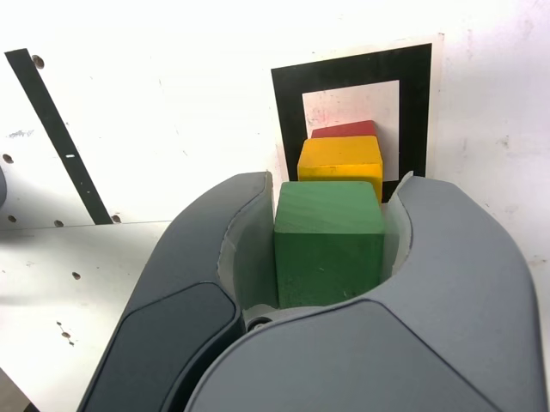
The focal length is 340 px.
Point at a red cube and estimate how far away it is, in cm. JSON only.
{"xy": [344, 130], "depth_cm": 22.4}
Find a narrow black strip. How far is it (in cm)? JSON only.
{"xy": [55, 134], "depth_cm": 27.0}
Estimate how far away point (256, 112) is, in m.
0.234
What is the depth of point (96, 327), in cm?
39.8
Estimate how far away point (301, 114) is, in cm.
23.0
